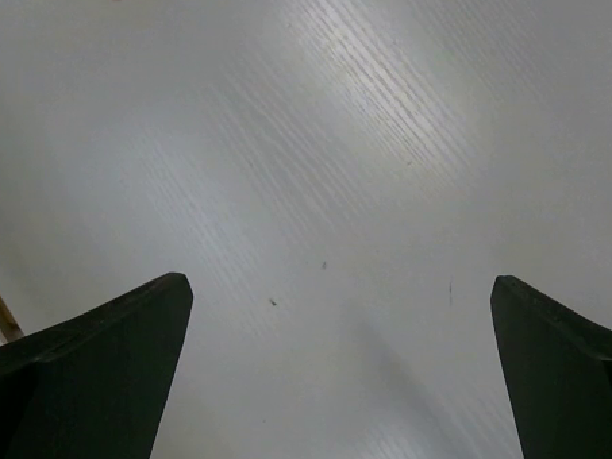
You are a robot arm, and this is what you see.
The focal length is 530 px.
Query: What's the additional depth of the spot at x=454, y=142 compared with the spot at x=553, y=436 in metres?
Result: 0.180 m
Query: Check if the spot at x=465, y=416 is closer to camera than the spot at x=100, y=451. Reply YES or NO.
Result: NO
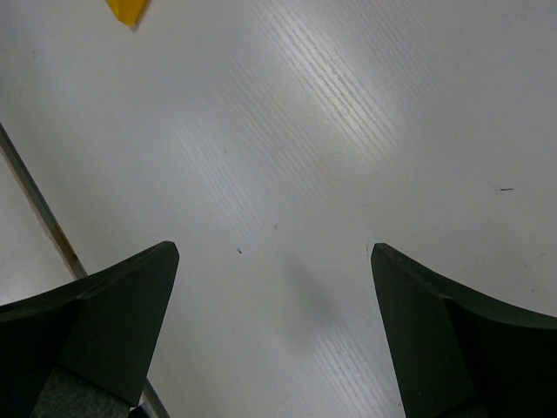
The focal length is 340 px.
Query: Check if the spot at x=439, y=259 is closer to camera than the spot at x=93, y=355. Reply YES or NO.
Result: NO
